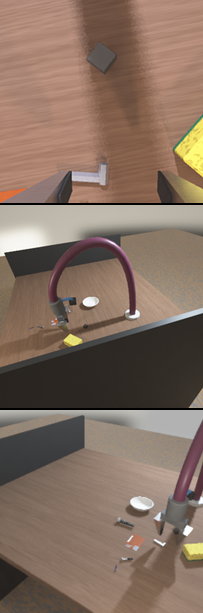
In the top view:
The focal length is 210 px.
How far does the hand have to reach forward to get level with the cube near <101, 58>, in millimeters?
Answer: About 33 mm.
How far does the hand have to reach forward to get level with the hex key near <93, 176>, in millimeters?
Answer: About 31 mm.
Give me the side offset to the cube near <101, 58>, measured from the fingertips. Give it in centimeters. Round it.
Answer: Left 1 cm.
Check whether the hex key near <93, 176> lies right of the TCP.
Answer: No.
